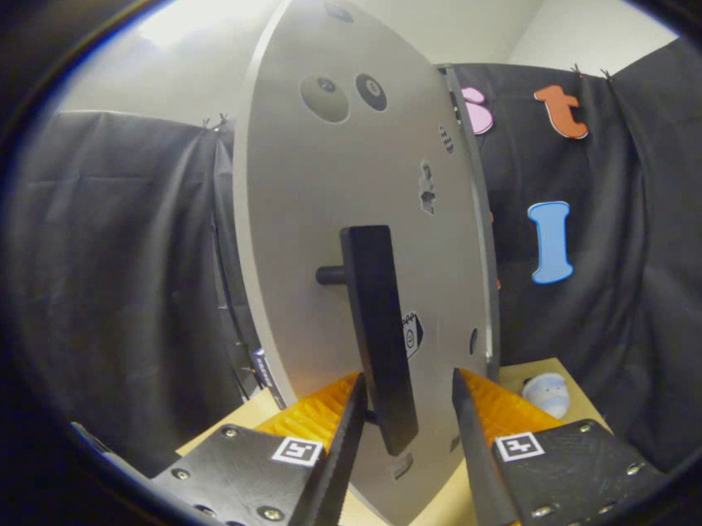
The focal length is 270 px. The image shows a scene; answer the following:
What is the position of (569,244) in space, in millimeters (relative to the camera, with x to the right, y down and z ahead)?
(722, -79, 689)

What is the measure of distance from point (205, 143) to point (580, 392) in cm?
179.2

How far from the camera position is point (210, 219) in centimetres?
104.3

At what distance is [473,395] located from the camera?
10.3 centimetres

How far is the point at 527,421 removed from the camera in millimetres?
72

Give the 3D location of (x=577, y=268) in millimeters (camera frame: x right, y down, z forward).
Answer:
(762, 17, 688)

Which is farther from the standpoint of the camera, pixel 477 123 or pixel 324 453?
pixel 477 123

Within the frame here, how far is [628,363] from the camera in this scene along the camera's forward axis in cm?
59.9

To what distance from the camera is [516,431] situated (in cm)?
6.8

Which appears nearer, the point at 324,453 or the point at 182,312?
the point at 324,453

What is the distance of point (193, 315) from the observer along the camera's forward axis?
945 mm

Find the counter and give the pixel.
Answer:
(445, 505)

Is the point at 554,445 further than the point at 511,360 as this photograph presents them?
No

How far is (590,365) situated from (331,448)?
1.22m

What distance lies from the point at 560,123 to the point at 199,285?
1.54 m

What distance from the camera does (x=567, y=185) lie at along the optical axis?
661 mm

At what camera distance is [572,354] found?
0.73 metres

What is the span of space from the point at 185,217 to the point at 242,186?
1069 millimetres
